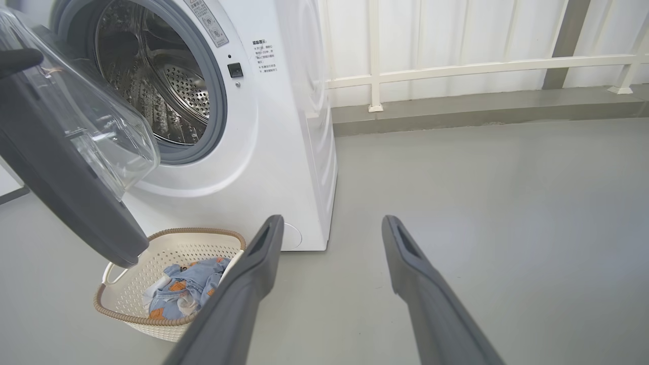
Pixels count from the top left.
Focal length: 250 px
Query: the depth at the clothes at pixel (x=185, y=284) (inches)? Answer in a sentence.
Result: From the viewpoint of this photo, the clothes at pixel (x=185, y=284) is 20.8 inches away.
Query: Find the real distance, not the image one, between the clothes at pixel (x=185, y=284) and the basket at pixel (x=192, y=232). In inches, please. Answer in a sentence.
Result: From the clothes at pixel (x=185, y=284) to the basket at pixel (x=192, y=232) it is 4.8 inches.
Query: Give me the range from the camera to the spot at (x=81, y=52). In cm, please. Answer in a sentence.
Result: In this image, the depth of the spot at (x=81, y=52) is roughly 45.1 centimetres.
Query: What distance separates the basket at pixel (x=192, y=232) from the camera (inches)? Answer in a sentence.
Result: The basket at pixel (x=192, y=232) has a depth from the camera of 23.7 inches.
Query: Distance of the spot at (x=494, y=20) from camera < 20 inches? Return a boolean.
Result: false
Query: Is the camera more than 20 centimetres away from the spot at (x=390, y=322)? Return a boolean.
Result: true
